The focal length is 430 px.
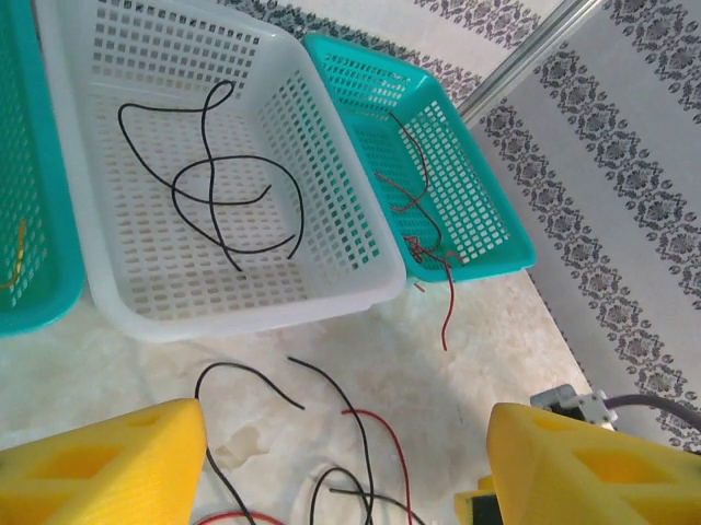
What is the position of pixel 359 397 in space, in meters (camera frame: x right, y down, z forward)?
(0.017, 0.135, 0.441)

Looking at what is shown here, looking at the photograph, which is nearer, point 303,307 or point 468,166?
point 303,307

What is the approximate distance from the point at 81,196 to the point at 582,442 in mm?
296

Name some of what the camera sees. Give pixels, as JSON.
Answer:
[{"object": "black wire", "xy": [211, 185]}, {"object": "table cables", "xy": [367, 440]}]

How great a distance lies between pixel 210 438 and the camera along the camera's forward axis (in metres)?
0.343

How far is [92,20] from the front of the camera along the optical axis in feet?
1.288

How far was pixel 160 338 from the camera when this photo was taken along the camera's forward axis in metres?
0.257

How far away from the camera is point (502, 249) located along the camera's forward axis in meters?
0.599

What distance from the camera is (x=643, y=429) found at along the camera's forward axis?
0.699m

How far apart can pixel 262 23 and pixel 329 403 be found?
416 millimetres

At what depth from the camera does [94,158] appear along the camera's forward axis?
39.1 cm

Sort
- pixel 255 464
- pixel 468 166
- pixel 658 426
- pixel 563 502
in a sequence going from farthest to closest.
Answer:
1. pixel 658 426
2. pixel 468 166
3. pixel 255 464
4. pixel 563 502

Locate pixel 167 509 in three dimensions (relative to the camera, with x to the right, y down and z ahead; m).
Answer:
(-0.032, 0.044, 0.077)

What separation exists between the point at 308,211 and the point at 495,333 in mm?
335

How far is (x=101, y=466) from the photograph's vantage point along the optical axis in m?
0.071

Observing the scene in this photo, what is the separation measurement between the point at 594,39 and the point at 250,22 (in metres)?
0.582

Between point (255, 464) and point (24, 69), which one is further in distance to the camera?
point (255, 464)

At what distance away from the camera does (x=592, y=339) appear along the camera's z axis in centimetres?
75.0
